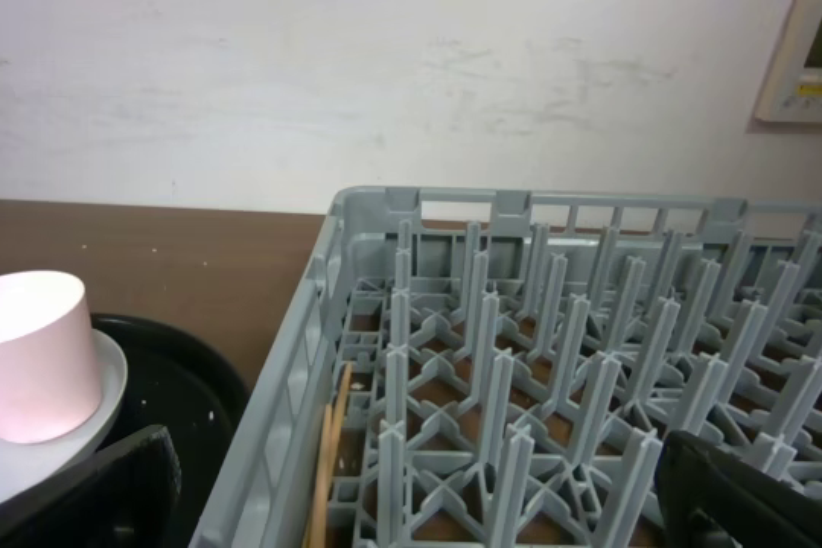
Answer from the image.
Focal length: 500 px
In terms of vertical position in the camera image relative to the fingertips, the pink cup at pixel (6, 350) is further up.
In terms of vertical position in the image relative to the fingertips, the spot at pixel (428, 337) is further up.
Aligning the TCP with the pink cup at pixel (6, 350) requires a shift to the left.
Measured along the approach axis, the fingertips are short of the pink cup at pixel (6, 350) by 14.0 cm.
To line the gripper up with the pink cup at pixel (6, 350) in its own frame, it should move 20.9 cm to the left and 7.1 cm down.
